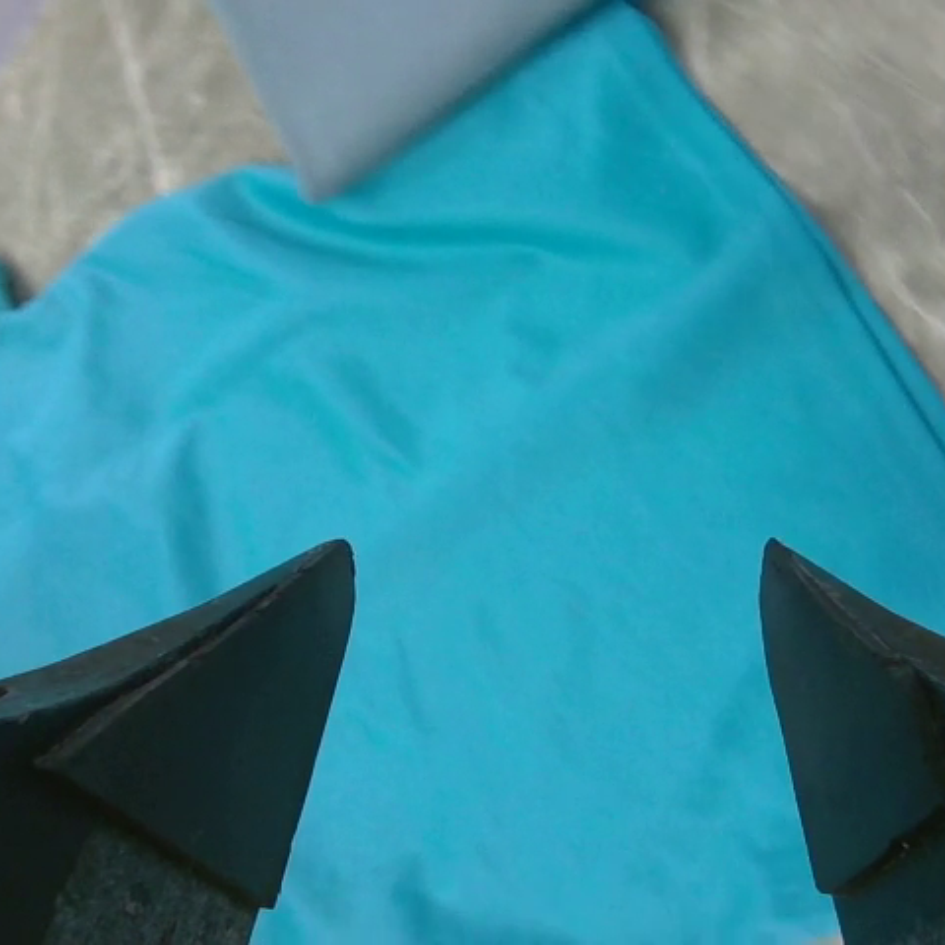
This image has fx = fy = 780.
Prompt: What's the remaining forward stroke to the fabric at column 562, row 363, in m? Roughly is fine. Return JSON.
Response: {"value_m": 0.15}

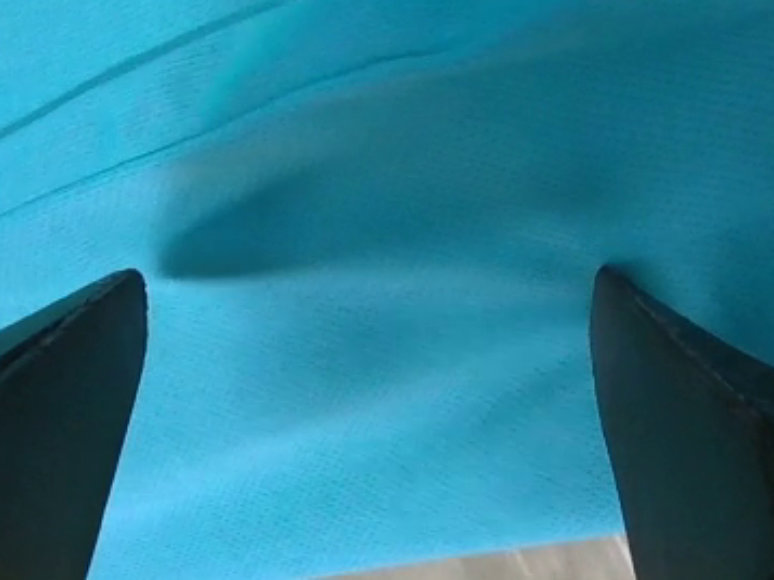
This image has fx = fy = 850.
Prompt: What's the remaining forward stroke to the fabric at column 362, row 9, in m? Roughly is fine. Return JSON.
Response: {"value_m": 0.03}

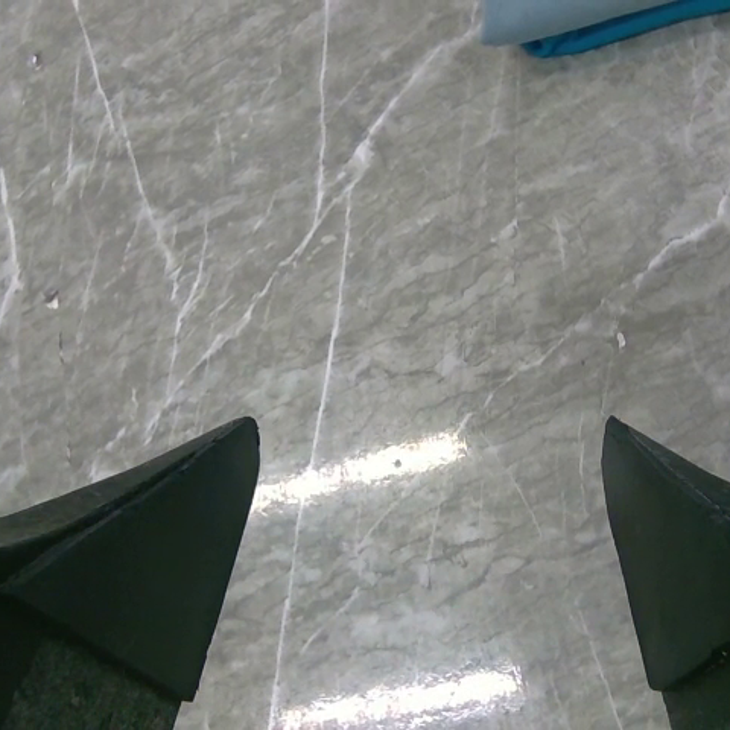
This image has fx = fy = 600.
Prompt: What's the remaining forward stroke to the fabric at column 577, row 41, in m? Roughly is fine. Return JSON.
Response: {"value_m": 0.25}

